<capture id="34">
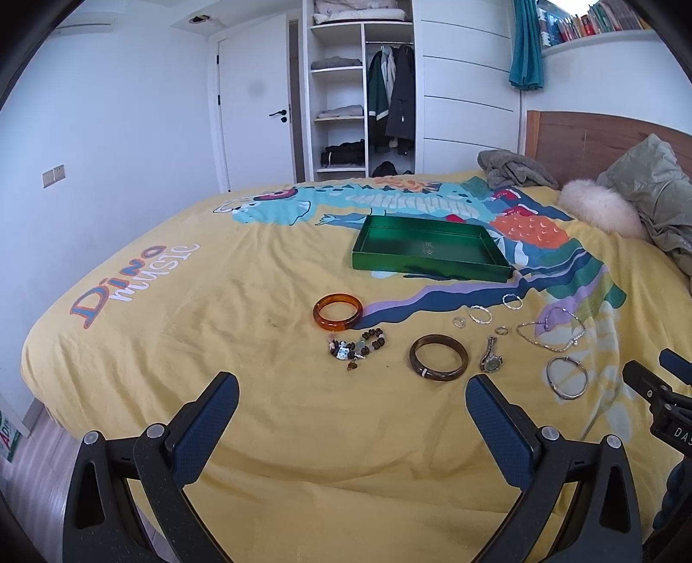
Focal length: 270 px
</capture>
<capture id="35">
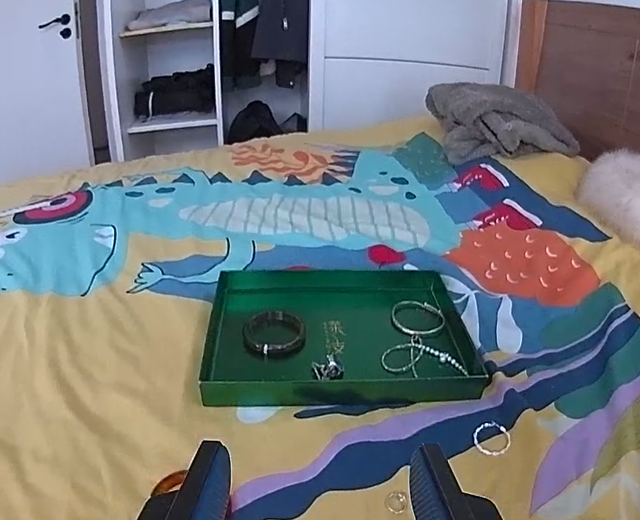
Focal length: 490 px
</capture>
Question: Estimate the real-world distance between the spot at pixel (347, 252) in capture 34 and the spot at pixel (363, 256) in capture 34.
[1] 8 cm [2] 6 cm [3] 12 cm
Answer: 1

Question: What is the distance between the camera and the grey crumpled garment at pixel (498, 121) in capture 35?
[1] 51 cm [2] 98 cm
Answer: 2

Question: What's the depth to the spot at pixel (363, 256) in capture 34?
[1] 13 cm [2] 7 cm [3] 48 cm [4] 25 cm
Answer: 3

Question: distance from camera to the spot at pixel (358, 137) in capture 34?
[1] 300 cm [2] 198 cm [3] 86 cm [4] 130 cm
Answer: 2

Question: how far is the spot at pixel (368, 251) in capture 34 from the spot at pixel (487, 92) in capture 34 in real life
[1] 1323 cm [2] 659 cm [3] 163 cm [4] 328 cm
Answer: 3

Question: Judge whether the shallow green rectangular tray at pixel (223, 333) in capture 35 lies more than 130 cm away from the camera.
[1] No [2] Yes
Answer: 1

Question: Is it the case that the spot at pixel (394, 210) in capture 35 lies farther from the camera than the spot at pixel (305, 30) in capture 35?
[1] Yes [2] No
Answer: 2

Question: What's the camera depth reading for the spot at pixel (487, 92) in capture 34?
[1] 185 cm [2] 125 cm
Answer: 2

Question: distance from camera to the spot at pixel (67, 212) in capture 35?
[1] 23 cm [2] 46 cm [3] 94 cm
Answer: 3

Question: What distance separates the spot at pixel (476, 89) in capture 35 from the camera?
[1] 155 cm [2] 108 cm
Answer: 2

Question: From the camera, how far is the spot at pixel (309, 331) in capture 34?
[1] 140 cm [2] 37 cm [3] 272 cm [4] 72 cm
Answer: 2

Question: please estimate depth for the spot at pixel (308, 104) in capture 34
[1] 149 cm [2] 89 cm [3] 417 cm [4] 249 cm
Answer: 1

